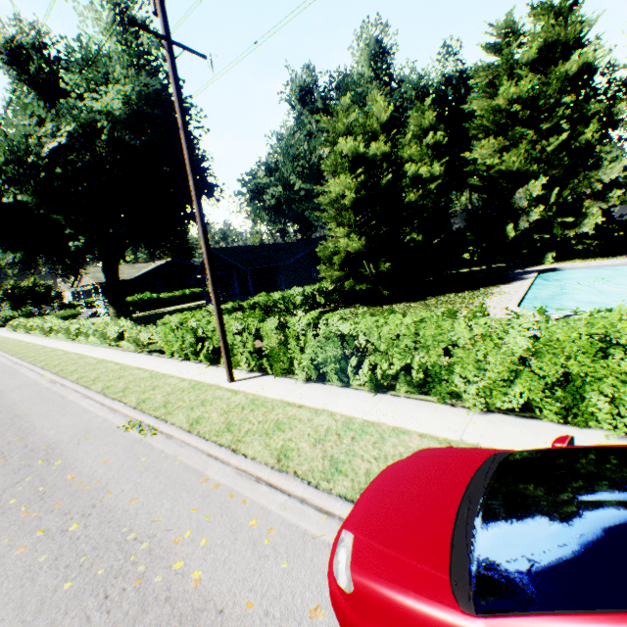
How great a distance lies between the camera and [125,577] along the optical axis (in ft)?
11.6

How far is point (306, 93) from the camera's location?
124 feet

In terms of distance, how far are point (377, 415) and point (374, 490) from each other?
315 cm

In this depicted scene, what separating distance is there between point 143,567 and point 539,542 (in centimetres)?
405

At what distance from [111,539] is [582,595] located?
4975 millimetres

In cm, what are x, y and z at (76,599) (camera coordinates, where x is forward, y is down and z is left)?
(335, 305, 253)

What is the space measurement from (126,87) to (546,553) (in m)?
25.3

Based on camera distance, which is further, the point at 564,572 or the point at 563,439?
the point at 563,439

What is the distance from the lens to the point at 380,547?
7.83 ft

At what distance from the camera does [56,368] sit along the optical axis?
14.1m

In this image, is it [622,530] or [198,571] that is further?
[198,571]

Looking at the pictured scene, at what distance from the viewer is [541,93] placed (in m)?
27.9

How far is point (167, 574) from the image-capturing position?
11.5ft

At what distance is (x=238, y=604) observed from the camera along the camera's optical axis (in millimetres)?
3070

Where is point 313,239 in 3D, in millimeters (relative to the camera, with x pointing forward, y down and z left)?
(33625, -7933, 53)

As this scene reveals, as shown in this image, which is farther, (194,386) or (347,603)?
(194,386)

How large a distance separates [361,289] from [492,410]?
50.4 ft

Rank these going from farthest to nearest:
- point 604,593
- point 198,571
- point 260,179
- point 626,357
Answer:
point 260,179, point 626,357, point 198,571, point 604,593

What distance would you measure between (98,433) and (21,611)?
174 inches

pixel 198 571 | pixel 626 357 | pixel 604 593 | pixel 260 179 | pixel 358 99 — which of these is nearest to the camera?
pixel 604 593

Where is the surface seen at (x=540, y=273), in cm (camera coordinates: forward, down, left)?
(2645, -335, -1914)

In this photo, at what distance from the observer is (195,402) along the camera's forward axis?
8.02m

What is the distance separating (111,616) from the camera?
3119 millimetres
